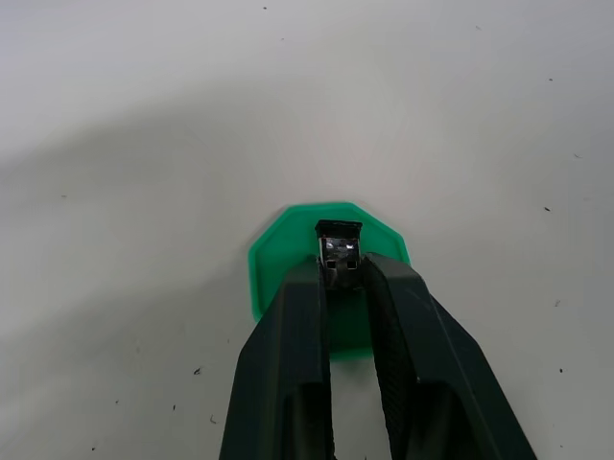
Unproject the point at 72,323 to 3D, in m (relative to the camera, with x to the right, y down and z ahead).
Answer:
(-0.067, 0.027, 0.105)

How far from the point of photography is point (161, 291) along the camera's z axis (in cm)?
10.9

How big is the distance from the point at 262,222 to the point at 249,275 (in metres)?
0.022

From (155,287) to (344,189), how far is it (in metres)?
0.069

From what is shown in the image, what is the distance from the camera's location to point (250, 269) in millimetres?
106

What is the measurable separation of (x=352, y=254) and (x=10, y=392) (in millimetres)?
98

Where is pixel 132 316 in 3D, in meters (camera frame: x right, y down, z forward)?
(-0.050, 0.025, 0.106)

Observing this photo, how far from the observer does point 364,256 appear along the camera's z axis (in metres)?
0.097

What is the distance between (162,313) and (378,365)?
2.49 inches

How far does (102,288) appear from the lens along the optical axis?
11.0 cm

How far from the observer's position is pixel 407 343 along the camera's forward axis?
6.3 cm

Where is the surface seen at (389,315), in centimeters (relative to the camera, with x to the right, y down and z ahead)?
(1.5, 1.6, 7.0)

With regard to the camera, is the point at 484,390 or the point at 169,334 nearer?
the point at 484,390

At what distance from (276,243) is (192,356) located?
0.038 m

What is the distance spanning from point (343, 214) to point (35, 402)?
0.321 feet

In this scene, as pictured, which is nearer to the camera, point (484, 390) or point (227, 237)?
point (484, 390)

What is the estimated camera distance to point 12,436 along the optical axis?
0.301 ft

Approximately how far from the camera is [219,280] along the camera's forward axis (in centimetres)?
11.1

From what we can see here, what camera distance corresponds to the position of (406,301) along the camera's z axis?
0.070 metres

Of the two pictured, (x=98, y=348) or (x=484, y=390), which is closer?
(x=484, y=390)

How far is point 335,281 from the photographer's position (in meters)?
0.101
